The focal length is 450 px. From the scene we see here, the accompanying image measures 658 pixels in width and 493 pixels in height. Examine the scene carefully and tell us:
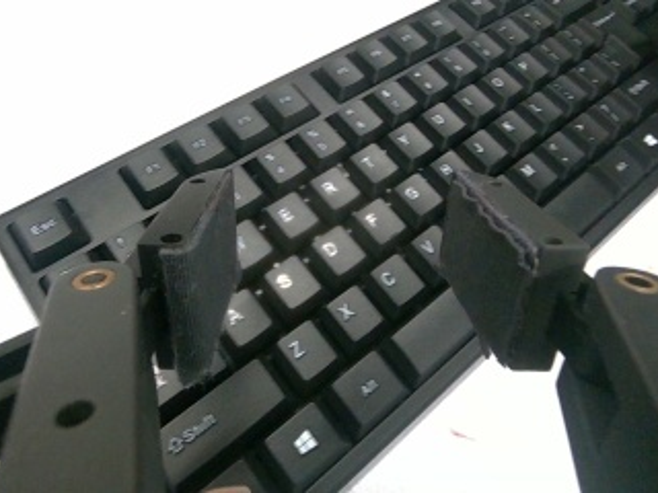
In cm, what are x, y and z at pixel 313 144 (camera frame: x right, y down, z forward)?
(-0.6, -3.7, 16.2)

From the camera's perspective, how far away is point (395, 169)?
163 millimetres

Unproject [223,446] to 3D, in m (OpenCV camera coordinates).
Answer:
(-0.028, 0.053, 0.117)

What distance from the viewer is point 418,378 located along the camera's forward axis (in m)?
0.135

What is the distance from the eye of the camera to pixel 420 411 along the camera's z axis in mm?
135

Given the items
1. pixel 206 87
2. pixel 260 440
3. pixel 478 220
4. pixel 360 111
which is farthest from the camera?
pixel 206 87

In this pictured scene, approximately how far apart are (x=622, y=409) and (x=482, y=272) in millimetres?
38

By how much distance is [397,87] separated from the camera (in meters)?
0.180

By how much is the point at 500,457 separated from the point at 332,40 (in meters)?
0.192

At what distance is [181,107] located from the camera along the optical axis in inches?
7.29

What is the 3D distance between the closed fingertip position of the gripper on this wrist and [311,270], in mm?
40

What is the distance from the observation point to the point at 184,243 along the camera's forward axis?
0.253 feet

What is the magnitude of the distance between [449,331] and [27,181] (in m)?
0.158

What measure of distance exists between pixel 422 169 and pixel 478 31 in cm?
8.6

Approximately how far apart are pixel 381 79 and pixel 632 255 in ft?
0.419

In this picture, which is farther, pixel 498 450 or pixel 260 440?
pixel 498 450

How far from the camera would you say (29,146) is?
0.165m

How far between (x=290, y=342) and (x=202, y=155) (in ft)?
0.234

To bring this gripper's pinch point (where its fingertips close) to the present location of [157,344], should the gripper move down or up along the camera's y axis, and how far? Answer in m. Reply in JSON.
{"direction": "down", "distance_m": 0.022}

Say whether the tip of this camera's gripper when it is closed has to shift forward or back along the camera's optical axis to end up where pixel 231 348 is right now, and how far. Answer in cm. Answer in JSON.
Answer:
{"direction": "forward", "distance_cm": 2.2}

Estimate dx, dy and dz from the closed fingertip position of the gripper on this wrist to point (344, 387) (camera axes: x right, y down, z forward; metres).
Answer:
(0.004, 0.045, 0.021)

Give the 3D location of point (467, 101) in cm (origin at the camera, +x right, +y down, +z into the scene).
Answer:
(5.6, -5.9, 18.4)

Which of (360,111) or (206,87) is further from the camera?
(206,87)

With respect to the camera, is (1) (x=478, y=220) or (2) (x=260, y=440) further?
(2) (x=260, y=440)

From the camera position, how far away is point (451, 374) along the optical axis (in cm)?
14.1

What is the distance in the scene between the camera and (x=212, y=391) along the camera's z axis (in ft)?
0.401

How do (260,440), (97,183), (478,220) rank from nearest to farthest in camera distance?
1. (478,220)
2. (260,440)
3. (97,183)
